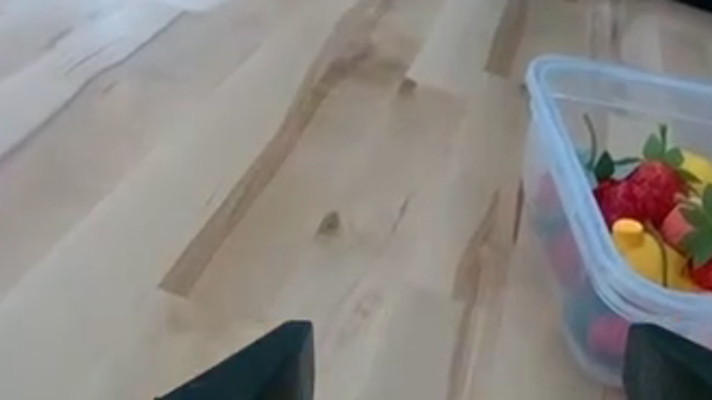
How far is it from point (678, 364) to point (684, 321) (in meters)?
0.142

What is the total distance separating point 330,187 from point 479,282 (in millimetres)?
78

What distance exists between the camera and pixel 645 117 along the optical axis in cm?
34.9

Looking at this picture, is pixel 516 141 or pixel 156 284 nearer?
pixel 156 284

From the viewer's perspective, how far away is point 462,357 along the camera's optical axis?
250mm

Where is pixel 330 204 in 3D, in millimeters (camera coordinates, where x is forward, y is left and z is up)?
(301, 10, -2)

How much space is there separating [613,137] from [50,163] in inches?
10.28

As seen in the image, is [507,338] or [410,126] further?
[410,126]

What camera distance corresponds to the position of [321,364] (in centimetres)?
24.0

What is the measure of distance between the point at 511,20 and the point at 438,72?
93 millimetres

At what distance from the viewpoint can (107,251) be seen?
265 mm

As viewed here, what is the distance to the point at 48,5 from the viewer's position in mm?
384

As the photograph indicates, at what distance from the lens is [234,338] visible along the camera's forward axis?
24.4 centimetres

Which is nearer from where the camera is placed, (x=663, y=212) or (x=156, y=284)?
(x=156, y=284)

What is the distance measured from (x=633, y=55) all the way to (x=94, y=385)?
0.408 meters

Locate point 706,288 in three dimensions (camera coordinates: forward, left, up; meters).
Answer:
(0.266, -0.139, -0.035)

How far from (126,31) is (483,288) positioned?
0.760 feet

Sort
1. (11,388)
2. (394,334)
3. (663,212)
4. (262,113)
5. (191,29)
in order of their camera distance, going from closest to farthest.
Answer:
1. (11,388)
2. (394,334)
3. (663,212)
4. (262,113)
5. (191,29)

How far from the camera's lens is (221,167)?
1.011 feet

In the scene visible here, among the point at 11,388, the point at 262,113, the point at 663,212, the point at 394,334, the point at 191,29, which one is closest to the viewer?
the point at 11,388

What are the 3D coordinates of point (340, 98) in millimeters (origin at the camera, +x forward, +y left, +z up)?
(360, 7, 51)

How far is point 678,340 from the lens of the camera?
3.68 inches

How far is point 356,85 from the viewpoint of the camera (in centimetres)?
37.0
